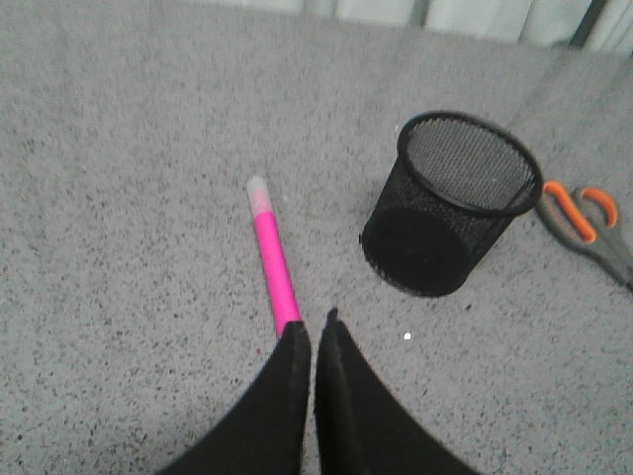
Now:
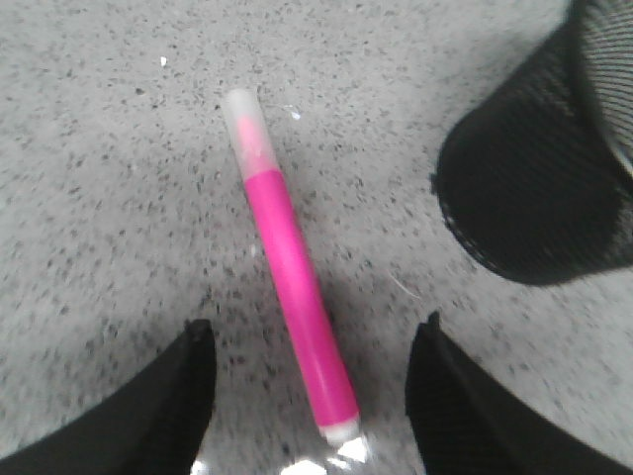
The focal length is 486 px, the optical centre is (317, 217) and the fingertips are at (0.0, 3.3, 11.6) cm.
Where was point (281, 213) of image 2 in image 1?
[272, 232]
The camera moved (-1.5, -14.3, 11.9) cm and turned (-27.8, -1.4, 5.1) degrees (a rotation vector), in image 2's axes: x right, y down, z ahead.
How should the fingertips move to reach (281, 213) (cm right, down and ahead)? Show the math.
Same point in image 1: (272, 232)
Lens distortion: small
Corrected for the turn = (272, 232) rotated by (27.8, 1.4, -5.1) degrees = (270, -16)
Parallax in y = -16 − 213 = -229 px
Pixels from centre = -16 − 217 = -233 px
Depth = (focal length × move down − pixels from centre × move ahead) / parallax = (486 × (-14.3) − (-233) × 11.9) / (-229) = (-6949.8 − (-2772.7)) / (-229) = -4177.1 / (-229) = 18.2 cm
Right of the camera = (x − centre x) × depth / focal length = (281 − 317) × 18.2 / 486 = -1.3 cm
Down from the camera = (y − centre y) × depth / focal length = (213 − 217) × 18.2 / 486 = -0.1 cm
Offset = (right, down, depth) − fingertips = (-1.3, -0.1, 18.2) − (0.0, 3.3, 11.6) = (-1.3, -3.4, 6.6) cm
Would closing now pinch that exact spot? no
